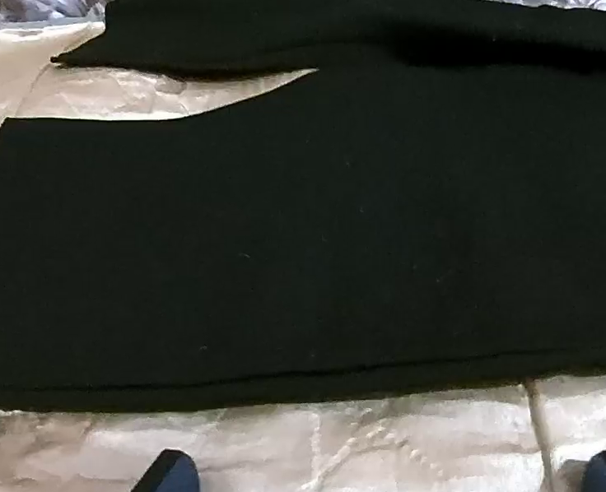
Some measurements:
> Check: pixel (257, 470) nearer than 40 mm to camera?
no
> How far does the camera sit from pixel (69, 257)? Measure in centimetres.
roughly 16.6 cm
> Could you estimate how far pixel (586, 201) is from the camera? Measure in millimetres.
roughly 156 mm
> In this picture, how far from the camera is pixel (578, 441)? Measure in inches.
roughly 4.1 in
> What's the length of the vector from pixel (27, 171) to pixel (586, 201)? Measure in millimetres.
roughly 230 mm
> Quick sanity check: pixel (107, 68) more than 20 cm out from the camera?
yes
